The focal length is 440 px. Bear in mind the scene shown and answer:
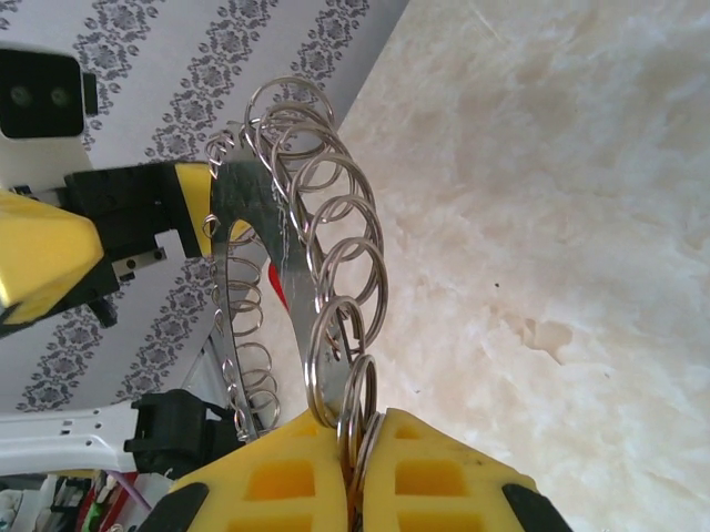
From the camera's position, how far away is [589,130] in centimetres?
35.9

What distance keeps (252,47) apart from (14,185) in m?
0.569

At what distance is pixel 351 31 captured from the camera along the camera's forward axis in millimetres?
749

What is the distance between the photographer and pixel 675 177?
0.293 m

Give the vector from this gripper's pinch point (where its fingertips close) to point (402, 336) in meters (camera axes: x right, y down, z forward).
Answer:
(0.046, 0.030, 0.342)

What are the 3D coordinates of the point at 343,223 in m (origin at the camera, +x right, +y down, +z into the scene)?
(-0.017, -0.066, 0.605)

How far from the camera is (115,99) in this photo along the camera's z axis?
0.632 m

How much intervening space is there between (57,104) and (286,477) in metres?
0.236

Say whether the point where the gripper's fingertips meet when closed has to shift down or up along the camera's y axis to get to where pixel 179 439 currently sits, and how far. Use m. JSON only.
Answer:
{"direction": "down", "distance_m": 0.147}

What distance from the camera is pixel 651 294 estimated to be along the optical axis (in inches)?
10.95

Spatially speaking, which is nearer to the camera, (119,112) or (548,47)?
(548,47)

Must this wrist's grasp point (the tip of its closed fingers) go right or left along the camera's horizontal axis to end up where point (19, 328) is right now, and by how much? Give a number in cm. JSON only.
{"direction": "left", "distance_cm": 14.8}

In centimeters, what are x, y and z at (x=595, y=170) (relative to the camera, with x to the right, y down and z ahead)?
(18.9, -7.9, 34.2)

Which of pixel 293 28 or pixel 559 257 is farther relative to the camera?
pixel 293 28

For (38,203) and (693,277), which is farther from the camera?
(693,277)

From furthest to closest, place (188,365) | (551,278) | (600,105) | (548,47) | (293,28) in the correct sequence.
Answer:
(188,365)
(293,28)
(548,47)
(600,105)
(551,278)

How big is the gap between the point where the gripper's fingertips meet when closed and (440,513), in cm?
3.7

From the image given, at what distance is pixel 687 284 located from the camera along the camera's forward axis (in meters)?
0.265

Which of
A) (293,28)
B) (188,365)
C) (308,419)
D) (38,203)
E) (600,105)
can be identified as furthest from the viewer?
(188,365)

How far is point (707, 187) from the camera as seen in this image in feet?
0.907

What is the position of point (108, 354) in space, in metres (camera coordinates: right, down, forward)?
(-0.428, 0.144, 0.749)

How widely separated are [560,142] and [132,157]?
1.970 ft

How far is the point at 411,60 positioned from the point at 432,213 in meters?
0.295

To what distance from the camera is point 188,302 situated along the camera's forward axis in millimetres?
785

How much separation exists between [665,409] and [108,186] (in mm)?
344

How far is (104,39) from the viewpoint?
0.603 m

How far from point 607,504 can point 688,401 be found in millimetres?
76
